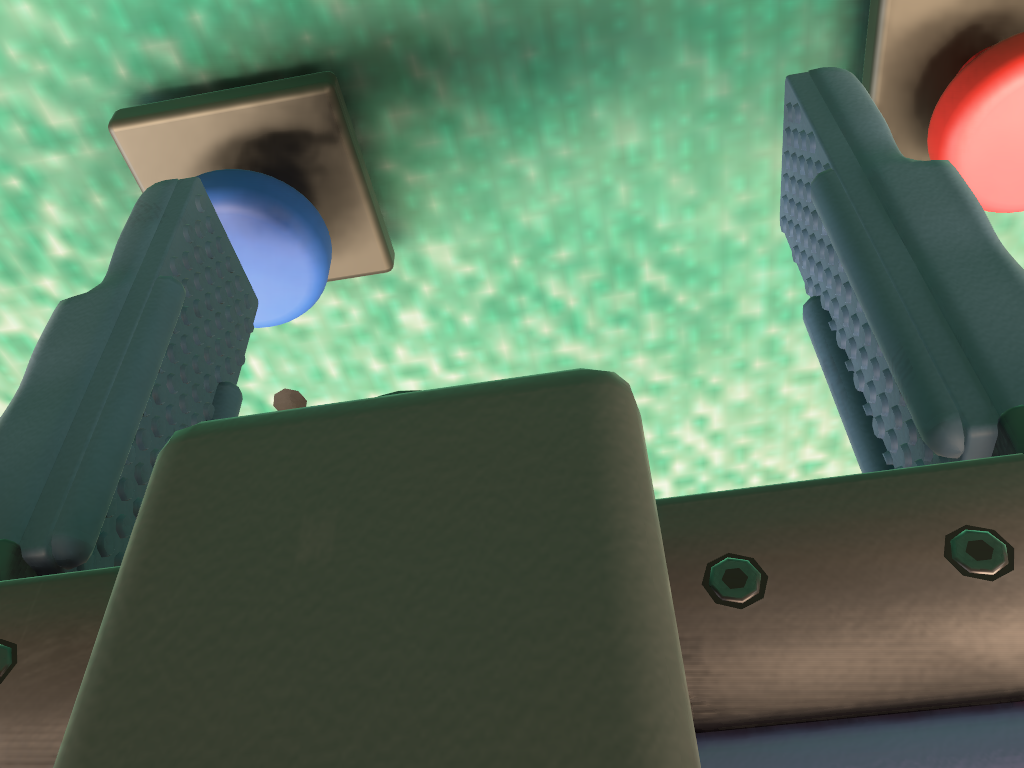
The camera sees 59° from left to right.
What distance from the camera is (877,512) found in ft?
0.23

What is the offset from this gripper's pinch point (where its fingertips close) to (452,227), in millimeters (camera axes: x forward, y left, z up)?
(73, 12, 8)

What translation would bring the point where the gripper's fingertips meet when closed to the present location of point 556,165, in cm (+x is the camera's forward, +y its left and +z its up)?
(6.2, -1.3, 2.0)

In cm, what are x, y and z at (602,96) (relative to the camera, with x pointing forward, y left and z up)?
(20.4, -2.0, 6.5)

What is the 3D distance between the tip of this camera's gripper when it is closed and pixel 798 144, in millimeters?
49

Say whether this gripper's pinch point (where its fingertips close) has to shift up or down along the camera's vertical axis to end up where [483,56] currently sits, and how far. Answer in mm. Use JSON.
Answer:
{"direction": "up", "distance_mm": 39}

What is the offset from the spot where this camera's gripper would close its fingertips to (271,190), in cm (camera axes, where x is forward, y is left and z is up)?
(2.7, 4.6, 0.7)

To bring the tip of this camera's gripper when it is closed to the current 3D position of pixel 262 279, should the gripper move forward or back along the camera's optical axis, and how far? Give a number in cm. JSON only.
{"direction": "forward", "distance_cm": 3.6}

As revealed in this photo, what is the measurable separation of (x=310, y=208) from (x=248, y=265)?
0.02m

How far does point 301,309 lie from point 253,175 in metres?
0.03

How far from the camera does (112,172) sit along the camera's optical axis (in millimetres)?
215

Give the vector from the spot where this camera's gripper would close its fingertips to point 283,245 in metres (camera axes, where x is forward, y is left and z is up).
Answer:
(0.030, 0.044, -0.004)

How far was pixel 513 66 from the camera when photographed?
199mm

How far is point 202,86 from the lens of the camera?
200 mm

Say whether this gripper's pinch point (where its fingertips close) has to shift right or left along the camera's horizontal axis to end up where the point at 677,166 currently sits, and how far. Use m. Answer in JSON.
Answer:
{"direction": "right", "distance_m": 0.042}

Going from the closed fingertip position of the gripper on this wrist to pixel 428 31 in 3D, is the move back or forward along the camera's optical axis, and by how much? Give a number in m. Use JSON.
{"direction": "forward", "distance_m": 0.038}

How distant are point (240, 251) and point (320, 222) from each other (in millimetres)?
17

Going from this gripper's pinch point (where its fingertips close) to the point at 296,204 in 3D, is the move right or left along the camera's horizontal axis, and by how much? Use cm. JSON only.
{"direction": "left", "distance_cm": 4.1}

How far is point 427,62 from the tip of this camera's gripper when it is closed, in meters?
0.06

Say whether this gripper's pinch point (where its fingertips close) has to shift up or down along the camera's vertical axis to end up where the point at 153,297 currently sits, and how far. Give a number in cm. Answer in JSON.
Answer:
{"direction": "down", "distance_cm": 2.0}
